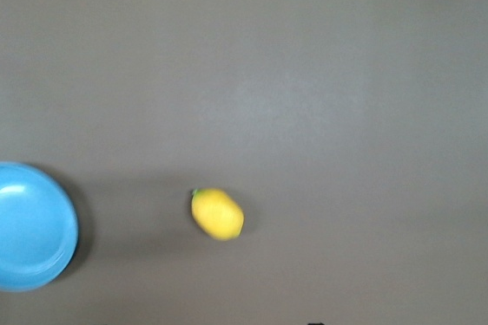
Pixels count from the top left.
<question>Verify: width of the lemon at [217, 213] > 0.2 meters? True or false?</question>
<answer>False</answer>
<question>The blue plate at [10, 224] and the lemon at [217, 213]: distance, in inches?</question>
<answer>13.1</answer>
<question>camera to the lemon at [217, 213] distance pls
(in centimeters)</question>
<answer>49.2</answer>
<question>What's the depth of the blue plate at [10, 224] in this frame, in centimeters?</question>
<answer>52.8</answer>
